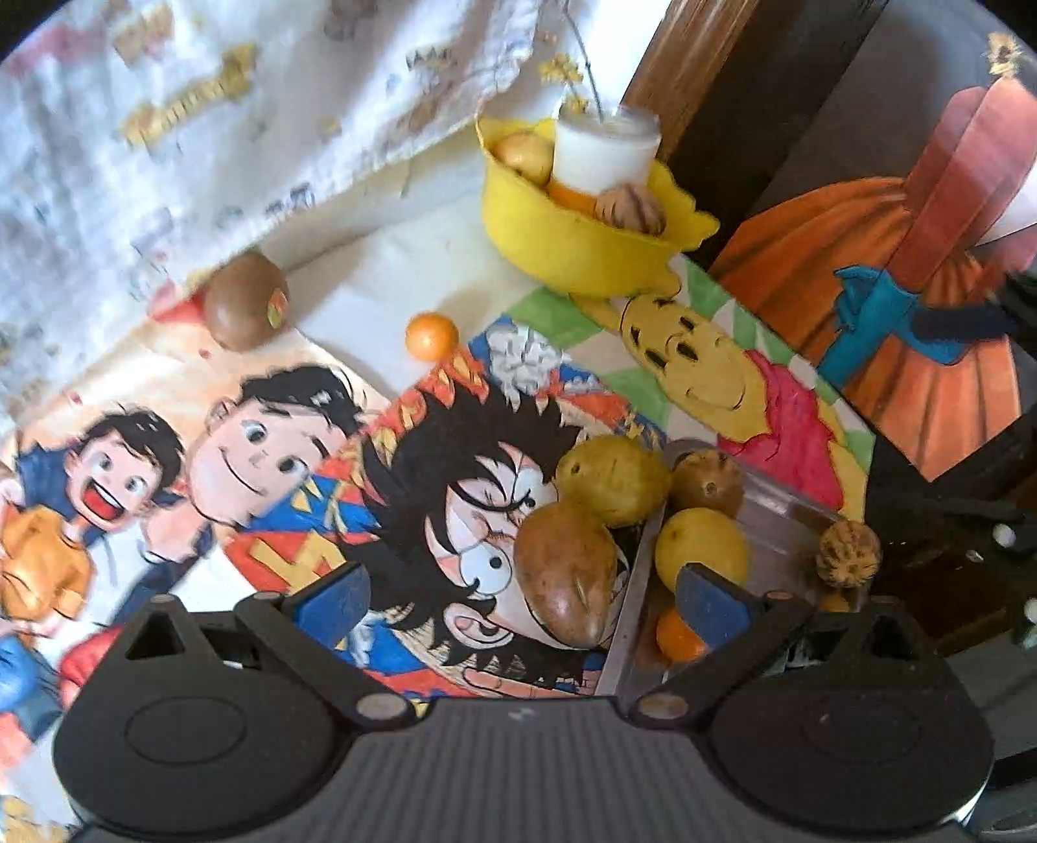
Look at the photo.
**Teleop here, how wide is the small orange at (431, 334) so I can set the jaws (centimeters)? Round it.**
4

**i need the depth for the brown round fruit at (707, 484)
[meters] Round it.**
0.29

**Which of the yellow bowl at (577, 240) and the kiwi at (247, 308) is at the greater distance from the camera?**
yellow bowl

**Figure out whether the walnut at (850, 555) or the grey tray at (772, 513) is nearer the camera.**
walnut

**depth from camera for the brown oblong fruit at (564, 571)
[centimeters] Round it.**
22

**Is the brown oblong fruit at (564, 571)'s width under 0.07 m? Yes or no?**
yes

